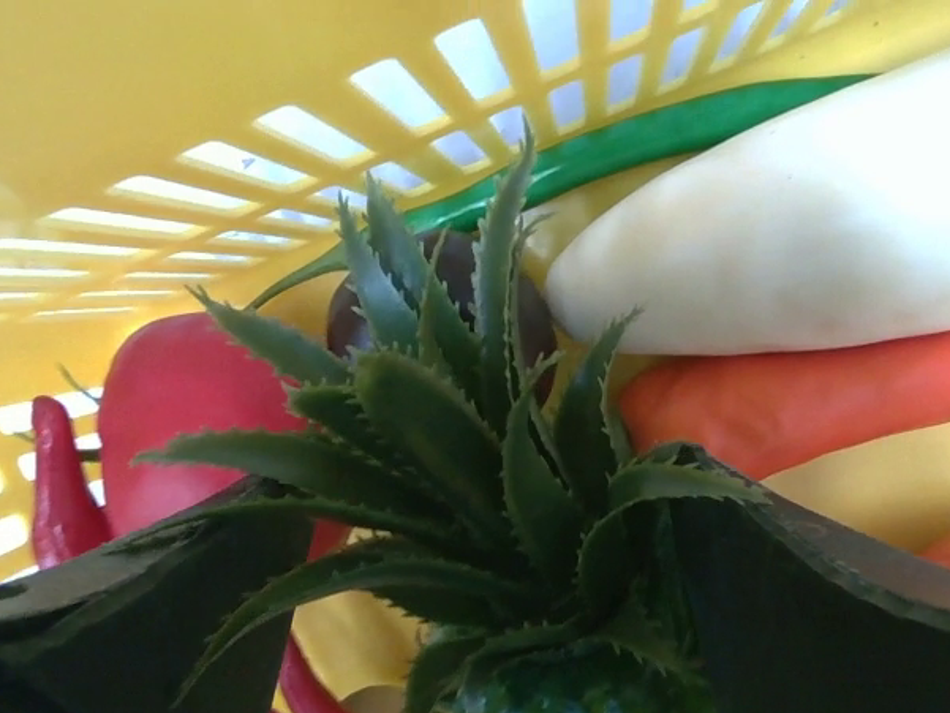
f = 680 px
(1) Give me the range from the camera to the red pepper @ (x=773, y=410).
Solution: I'd say 19 cm.
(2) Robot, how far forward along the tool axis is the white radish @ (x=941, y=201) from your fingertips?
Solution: 4 cm ahead.
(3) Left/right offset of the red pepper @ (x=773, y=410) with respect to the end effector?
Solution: Close to 8 cm right.
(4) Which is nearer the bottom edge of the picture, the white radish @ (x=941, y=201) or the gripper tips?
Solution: The gripper tips are closer to the bottom edge than the white radish @ (x=941, y=201).
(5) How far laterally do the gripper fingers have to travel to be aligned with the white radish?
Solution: For the white radish: 10 cm right.
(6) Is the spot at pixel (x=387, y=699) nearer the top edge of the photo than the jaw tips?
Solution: No.
